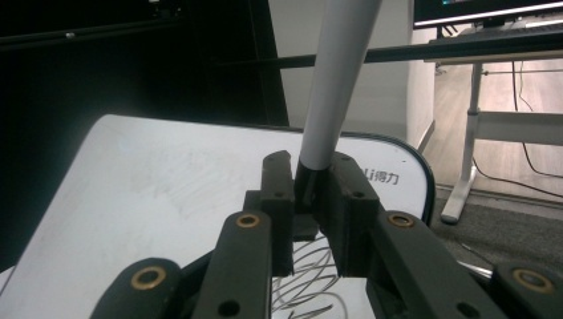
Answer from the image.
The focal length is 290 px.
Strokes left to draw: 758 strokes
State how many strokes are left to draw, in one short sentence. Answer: There are 758 strokes left to draw.
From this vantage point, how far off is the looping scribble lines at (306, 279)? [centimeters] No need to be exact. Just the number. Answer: 15
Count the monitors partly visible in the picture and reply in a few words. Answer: One monitor
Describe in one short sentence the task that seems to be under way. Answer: The gripper is holding a pen-like stick over a whiteboard, apparently to write or draw on it.
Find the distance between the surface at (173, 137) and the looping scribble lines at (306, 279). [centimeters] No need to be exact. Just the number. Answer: 18
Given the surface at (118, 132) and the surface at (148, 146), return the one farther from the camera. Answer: surface at (118, 132)
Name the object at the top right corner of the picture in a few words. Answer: A computer screen
